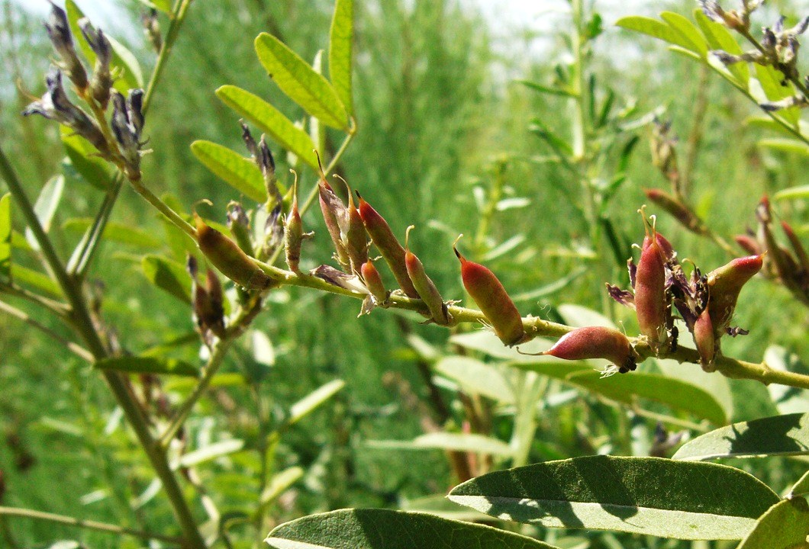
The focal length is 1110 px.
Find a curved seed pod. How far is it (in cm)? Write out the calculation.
Location: (651, 291)
Edges: (652, 226), (652, 349)
Apparent size = 349 - 226 = 123 px
Actual size ≈ 1.5 cm
Depth = focal length × actual size / apparent size = 1110 × 1.5 / 123 = 13.5 cm
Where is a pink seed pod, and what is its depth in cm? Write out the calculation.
Location: (595, 347)
Edges: (542, 352), (634, 351)
Apparent size = √((634 - 542)² + (352 - 351)²) = 92 px
Actual size ≈ 1.1 cm
Depth = focal length × actual size / apparent size = 1110 × 1.1 / 92 = 13.3 cm
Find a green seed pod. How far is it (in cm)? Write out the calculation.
Location: (387, 245)
Edges: (358, 192), (416, 297)
Apparent size = √((416 - 358)² + (297 - 192)²) = 120 px
Actual size ≈ 1.5 cm
Depth = focal length × actual size / apparent size = 1110 × 1.5 / 120 = 13.9 cm
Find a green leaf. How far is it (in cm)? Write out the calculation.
Location: (624, 497)
Edges: (452, 490), (775, 502)
Apparent size = √((775 - 452)² + (502 - 490)²) = 323 px
Actual size ≈ 3.9 cm
Depth = focal length × actual size / apparent size = 1110 × 3.9 / 323 = 13.4 cm
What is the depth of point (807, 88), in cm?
16.0
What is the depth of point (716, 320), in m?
0.13
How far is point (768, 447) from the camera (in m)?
0.14
